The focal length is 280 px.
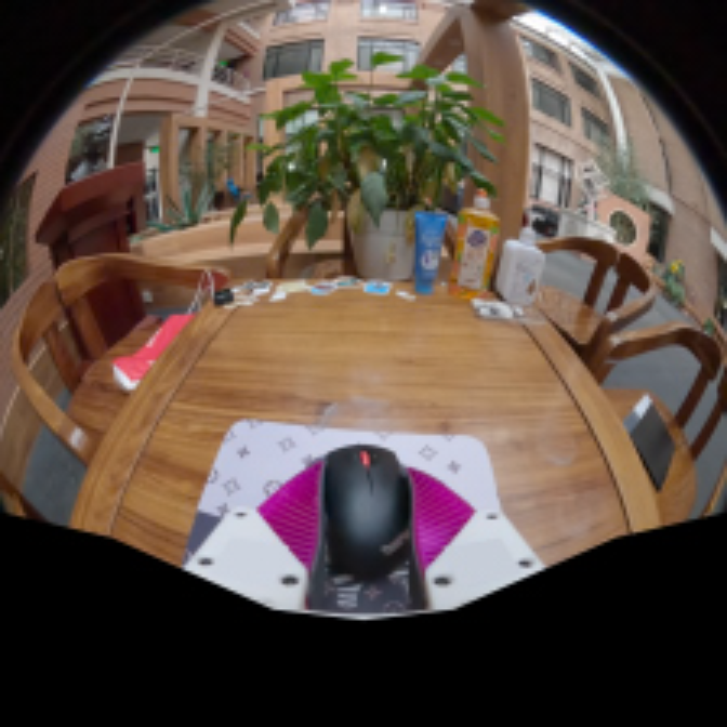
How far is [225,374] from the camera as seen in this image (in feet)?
1.087

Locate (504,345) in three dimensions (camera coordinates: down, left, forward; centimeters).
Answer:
(-2.7, -22.1, 40.8)

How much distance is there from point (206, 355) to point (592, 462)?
51.9 centimetres

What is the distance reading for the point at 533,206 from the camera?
16.135 ft

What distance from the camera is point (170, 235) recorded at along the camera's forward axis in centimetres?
177.9

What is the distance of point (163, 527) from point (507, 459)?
1.082ft

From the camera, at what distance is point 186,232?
1.786 meters

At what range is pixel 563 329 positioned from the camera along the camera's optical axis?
2.685 ft

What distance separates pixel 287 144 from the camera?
0.785 meters

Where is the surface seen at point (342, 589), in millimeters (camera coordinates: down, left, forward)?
(159, 15, 150)

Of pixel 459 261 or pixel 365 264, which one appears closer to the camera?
pixel 459 261

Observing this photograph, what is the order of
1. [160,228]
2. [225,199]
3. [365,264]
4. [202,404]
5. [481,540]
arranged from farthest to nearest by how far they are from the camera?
[225,199], [160,228], [365,264], [202,404], [481,540]

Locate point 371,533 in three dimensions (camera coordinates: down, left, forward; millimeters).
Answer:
(78, -3, 112)

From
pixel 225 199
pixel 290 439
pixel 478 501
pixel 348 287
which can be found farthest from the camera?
pixel 225 199

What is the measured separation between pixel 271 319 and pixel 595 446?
50.7cm

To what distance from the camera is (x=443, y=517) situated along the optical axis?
9.9 centimetres

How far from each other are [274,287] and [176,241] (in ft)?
6.716

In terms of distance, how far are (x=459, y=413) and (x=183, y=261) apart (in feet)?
6.519

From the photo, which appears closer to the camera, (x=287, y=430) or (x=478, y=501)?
(x=478, y=501)

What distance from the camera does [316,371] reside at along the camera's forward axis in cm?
34.3

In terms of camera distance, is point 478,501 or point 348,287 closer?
point 478,501

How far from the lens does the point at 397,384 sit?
12.95 inches

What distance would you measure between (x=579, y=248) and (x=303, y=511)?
1622 millimetres
